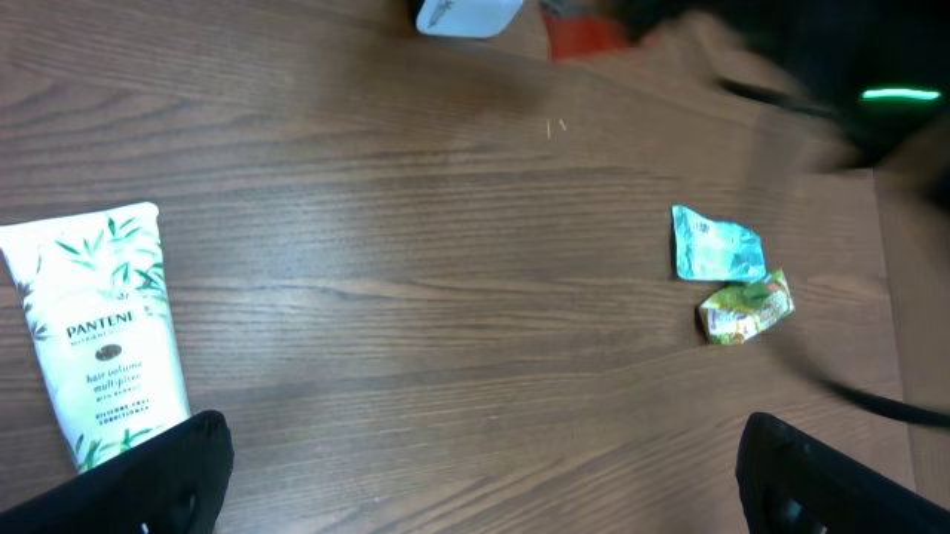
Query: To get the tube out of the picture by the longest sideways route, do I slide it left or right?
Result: Right
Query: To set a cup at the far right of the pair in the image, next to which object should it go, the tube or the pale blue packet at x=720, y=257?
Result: The pale blue packet
